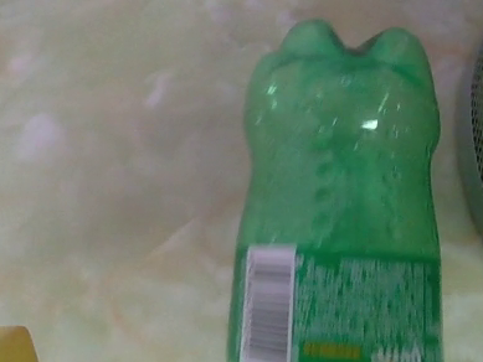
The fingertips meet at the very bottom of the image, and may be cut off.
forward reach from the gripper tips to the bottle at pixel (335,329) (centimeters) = 1.8
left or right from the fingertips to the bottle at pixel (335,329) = right
